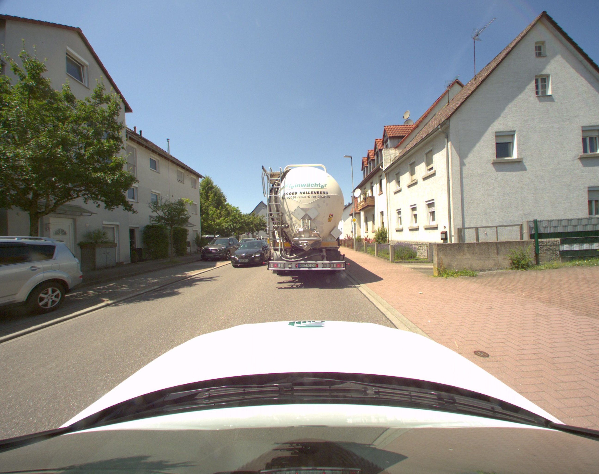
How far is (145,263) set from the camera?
45.5 ft

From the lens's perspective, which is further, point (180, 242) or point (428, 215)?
point (180, 242)

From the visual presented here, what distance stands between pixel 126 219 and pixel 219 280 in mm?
9837

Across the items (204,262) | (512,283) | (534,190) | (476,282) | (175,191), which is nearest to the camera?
(512,283)

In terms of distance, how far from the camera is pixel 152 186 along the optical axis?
56.8 ft

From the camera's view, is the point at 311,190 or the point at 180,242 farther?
the point at 180,242

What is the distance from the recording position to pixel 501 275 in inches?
257

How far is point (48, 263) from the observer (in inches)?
200

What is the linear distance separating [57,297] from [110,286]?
2760 millimetres

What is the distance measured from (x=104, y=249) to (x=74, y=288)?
7524 millimetres

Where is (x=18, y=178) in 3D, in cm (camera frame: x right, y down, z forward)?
(-735, -146, 577)

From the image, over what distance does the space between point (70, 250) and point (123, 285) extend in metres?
2.79

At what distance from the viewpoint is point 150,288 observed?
289 inches

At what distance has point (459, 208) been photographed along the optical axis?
10.9 metres

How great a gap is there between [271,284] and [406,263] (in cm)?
740

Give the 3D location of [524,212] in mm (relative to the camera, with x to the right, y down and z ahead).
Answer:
(10571, -1111, 10742)

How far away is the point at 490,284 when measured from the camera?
225 inches

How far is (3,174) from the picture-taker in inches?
207

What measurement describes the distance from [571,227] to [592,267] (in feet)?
5.63

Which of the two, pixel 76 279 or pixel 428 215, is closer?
pixel 76 279

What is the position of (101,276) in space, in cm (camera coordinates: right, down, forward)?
(-825, 164, 912)

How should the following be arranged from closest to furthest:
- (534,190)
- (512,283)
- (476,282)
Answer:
(512,283) < (476,282) < (534,190)

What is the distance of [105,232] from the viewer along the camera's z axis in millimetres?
11707
